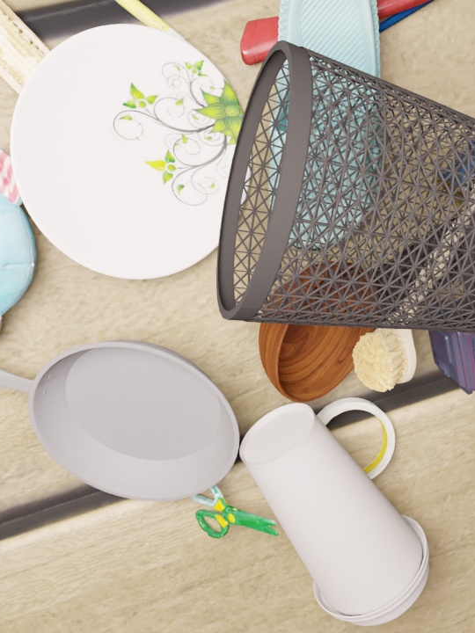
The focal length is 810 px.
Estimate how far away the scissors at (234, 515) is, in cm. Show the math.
Edge pixels: (192, 498), (278, 535)
Real size across the line of sight ≈ 9.4 cm
Size in pixels = sqrt((278 - 192)^2 + (535 - 498)^2) = 94 px
Distance from the camera = focal length * real size / size in pixels = 810 * 9.4 / 94 = 81.0 cm
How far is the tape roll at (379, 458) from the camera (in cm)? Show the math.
Edge pixels: (331, 402), (387, 467)
Real size across the line of sight ≈ 9.2 cm
Size in pixels = sqrt((387 - 331)^2 + (467 - 402)^2) = 86 px
Distance from the camera = focal length * real size / size in pixels = 810 * 9.2 / 86 = 86.7 cm
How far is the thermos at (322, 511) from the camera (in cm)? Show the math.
Edge pixels: (289, 403), (400, 615)
Real size across the line of sight ≈ 24.0 cm
Size in pixels = sqrt((400 - 289)^2 + (615 - 403)^2) = 239 px
Distance from the camera = focal length * real size / size in pixels = 810 * 24.0 / 239 = 81.3 cm
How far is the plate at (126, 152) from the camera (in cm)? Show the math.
Edge pixels: (124, 23), (124, 278)
Real size across the line of sight ≈ 23.8 cm
Size in pixels = 278 - 23 = 255 px
Distance from the camera = focal length * real size / size in pixels = 810 * 23.8 / 255 = 75.6 cm
